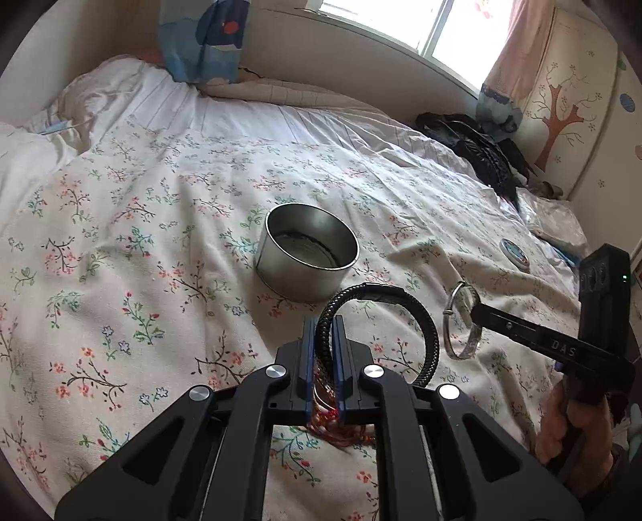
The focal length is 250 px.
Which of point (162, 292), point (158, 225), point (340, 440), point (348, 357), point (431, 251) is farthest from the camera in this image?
point (431, 251)

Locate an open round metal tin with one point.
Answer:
[307, 251]

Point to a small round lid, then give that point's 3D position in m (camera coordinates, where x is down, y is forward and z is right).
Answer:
(516, 253), at (-0.017, 0.459, 0.478)

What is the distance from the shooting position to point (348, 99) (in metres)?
0.825

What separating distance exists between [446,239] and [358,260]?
0.187m

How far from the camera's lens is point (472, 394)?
185 millimetres

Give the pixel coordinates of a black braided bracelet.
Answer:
[401, 295]

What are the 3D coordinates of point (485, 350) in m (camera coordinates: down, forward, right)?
(0.104, 0.227, 0.194)

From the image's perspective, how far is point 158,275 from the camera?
198mm

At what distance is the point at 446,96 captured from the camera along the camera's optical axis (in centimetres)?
100.7

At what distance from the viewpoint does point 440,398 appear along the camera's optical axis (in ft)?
0.203

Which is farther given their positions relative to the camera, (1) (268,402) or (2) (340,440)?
(2) (340,440)

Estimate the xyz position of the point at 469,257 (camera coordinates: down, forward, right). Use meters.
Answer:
(-0.006, 0.344, 0.241)

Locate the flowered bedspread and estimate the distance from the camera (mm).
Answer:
(141, 249), 201 mm

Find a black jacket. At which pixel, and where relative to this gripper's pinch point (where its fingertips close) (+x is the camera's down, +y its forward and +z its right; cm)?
(482, 148), offset (-53.6, 71.3, 72.8)

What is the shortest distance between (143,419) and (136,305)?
101 millimetres

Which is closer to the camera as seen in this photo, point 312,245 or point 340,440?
point 340,440

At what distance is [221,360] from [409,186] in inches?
20.87

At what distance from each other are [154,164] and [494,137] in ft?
5.484

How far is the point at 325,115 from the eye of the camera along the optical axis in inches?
28.68

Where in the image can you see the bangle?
[462,321]

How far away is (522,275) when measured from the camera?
0.362 m

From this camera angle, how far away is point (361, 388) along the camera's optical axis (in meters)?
0.075
